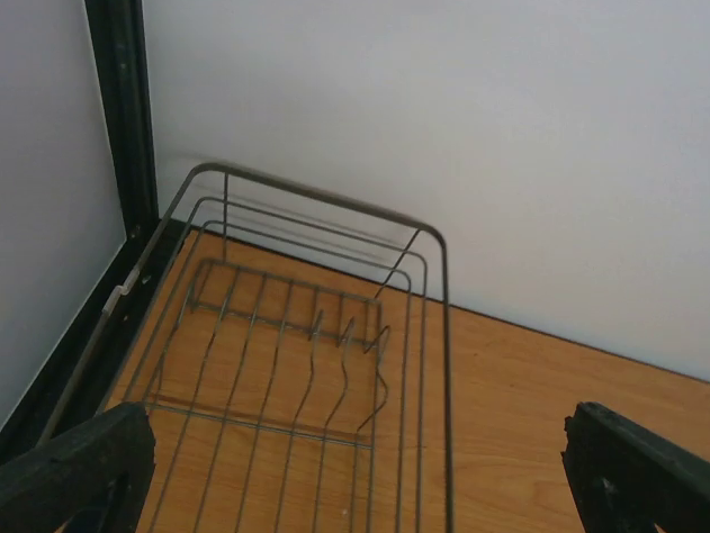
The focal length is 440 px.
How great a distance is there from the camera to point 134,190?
0.467m

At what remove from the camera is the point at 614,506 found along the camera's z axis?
78 mm

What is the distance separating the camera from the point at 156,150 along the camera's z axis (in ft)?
1.465

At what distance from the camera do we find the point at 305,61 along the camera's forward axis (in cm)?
34.8

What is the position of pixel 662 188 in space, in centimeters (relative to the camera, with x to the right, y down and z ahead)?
(27.2, -6.9, 38.7)

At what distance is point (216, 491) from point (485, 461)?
0.855ft

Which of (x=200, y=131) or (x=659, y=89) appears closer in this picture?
(x=659, y=89)

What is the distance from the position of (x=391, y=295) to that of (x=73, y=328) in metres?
0.344

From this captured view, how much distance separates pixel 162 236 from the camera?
50.7 cm

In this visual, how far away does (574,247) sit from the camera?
1.500 ft

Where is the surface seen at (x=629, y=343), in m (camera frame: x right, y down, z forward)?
(0.361, 0.102, 0.576)

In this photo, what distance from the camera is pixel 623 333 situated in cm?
56.0

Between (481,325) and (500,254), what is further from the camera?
(481,325)

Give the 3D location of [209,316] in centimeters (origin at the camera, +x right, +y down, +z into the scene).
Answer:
(-14.9, 5.1, 45.0)

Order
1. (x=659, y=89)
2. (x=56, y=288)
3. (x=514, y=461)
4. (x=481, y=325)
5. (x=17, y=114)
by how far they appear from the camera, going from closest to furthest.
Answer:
(x=17, y=114), (x=659, y=89), (x=56, y=288), (x=514, y=461), (x=481, y=325)

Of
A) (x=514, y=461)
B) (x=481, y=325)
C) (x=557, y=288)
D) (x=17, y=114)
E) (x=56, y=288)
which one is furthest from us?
(x=481, y=325)

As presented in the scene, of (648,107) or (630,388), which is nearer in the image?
(648,107)

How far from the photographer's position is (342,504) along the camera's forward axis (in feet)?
1.248

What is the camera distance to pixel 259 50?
1.138 feet

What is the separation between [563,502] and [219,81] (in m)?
0.518

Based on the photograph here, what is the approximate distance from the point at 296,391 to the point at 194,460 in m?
0.108

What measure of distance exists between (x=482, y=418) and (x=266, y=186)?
0.337 m

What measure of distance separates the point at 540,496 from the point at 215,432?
1.065 feet
